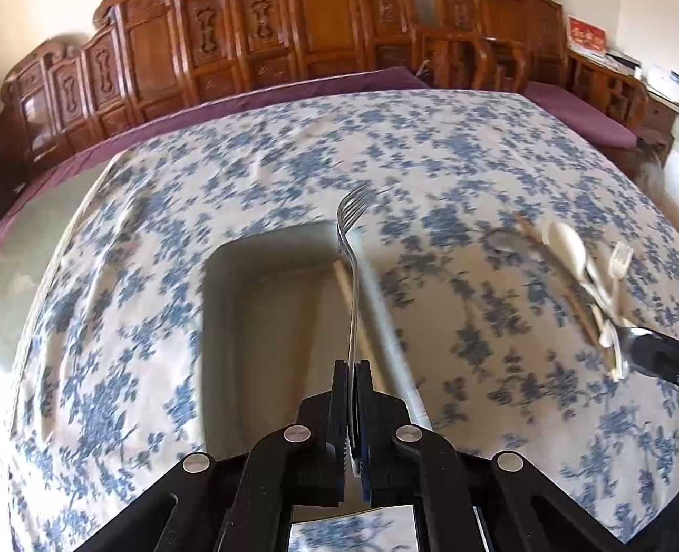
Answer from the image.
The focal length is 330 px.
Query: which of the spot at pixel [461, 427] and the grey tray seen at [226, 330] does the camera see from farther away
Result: grey tray seen at [226, 330]
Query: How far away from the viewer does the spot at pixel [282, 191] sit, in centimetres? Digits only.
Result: 38.2
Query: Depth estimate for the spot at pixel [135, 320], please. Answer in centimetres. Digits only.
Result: 27.5
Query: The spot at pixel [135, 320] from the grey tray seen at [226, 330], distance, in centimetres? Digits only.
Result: 11.6
